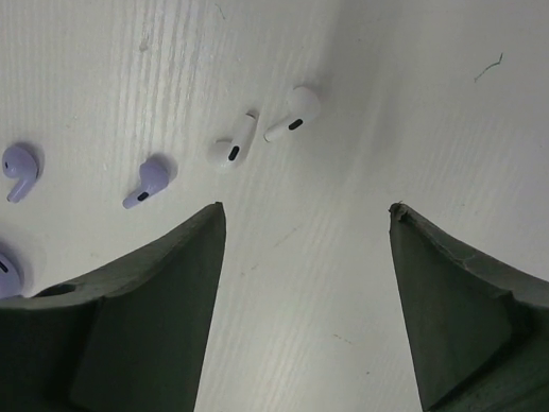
| left or right the small white earbud near (225, 155) | Left. |
| end effector to the small white earbud near (225, 155) axial | 0.051 m. |
